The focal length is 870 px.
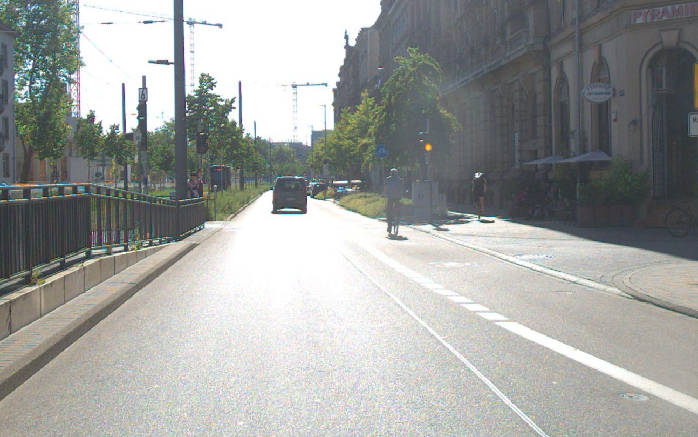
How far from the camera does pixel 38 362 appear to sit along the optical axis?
6.78 metres

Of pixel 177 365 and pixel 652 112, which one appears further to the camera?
pixel 652 112

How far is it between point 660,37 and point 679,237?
6.55 meters

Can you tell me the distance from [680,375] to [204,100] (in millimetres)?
34269

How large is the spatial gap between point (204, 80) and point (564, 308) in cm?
3163

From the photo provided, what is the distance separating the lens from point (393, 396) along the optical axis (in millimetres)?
6321

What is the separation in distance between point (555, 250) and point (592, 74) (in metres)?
12.8

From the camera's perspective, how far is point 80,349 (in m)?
7.68

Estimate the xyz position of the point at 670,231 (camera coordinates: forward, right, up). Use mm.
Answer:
(23621, 8512, -311)

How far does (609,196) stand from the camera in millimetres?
26111

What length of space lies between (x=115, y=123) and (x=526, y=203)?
46.1 meters

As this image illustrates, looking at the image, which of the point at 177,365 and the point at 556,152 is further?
the point at 556,152

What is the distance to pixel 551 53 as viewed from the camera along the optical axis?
112ft

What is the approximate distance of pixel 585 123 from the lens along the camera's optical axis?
30511mm

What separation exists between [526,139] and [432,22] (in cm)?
2260

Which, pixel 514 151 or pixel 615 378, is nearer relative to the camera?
pixel 615 378

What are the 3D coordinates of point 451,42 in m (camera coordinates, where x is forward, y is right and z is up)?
(54.30, 6.36, 10.44)

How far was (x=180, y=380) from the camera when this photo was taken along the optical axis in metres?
6.69

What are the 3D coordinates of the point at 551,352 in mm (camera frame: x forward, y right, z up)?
(8118, 1844, -1163)

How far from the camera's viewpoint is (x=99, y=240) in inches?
480

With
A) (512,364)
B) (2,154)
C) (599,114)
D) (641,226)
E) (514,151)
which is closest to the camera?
(512,364)

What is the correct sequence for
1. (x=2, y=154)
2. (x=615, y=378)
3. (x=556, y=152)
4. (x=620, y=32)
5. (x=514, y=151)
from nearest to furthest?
(x=615, y=378)
(x=620, y=32)
(x=556, y=152)
(x=514, y=151)
(x=2, y=154)

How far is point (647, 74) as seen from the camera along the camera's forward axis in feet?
85.6
